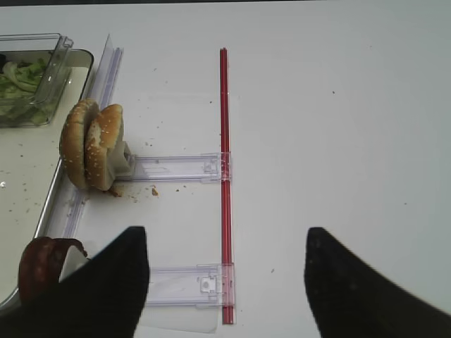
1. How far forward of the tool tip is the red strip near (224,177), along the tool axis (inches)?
Estimated 10 in.
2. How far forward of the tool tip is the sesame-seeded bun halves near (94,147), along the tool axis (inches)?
Estimated 8 in.
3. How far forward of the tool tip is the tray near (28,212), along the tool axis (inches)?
Estimated 9 in.
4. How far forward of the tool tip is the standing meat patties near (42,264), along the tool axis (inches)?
Estimated 5 in.
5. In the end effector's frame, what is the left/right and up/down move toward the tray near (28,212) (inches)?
The alignment correction needed for the tray near (28,212) in the tool frame is 8 in to the left and 5 in down.
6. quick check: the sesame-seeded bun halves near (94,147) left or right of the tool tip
It's left for the sesame-seeded bun halves near (94,147).
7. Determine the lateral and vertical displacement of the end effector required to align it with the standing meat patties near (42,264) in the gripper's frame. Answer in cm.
Shift 15 cm to the left and 11 cm down.
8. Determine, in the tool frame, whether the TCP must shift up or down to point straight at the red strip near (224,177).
In the gripper's frame, pointing straight at the red strip near (224,177) requires the gripper to move down.
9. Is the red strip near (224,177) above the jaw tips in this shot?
Yes.
